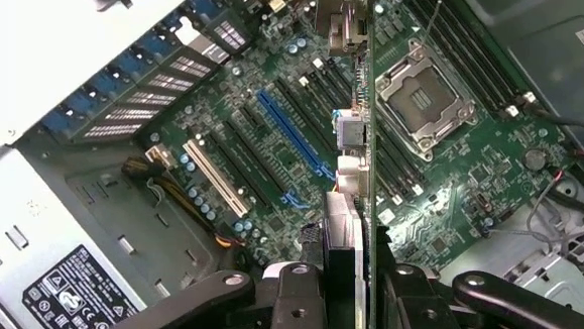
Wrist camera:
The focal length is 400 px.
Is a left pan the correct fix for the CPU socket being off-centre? No
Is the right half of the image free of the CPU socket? No
